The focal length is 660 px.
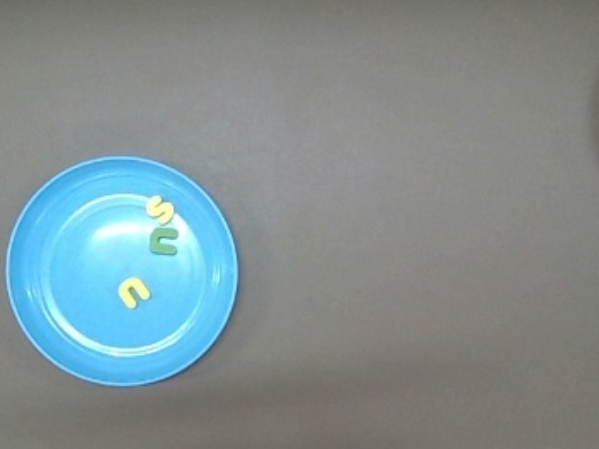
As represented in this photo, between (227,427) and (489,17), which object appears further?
(489,17)

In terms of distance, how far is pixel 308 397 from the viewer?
59.2cm

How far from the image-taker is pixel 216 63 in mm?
599

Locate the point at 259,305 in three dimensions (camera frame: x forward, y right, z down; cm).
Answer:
(59.1, -3.7, 7.4)

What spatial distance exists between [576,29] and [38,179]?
0.504 meters

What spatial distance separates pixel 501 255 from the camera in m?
0.618

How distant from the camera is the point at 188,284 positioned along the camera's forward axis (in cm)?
57.8

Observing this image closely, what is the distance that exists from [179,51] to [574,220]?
1.279 ft

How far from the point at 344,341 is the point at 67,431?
265 millimetres

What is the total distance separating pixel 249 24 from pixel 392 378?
34.3 centimetres

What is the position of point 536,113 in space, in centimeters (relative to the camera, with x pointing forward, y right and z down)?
(62.9, 21.5, -9.9)

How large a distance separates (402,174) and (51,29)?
336mm

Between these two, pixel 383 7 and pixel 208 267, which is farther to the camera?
pixel 383 7

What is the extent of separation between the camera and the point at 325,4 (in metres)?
0.613

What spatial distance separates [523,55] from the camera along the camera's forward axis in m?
0.631

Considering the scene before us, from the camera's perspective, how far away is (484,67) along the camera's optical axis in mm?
626

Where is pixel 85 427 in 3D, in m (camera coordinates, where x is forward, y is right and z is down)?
(0.568, -0.193, 0.183)

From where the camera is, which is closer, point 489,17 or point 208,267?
point 208,267

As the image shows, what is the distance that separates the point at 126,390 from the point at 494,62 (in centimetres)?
44.6

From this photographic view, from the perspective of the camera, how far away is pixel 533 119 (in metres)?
0.629

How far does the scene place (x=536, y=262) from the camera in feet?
2.040
